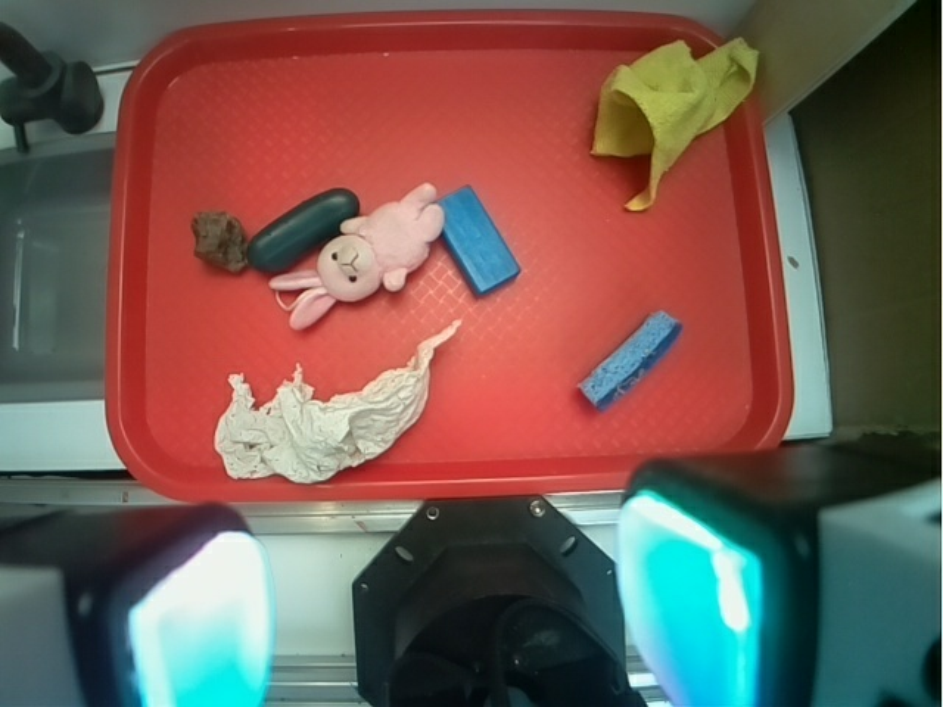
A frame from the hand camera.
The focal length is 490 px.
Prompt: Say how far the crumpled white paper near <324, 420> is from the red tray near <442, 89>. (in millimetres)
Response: 224 millimetres

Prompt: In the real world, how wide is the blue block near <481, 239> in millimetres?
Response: 31 millimetres

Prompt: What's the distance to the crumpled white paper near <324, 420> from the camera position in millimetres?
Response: 268 millimetres

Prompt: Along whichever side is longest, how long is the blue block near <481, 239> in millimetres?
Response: 64 millimetres

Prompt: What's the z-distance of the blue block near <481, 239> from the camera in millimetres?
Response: 291 millimetres

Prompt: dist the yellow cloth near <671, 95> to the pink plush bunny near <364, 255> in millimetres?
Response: 189 millimetres

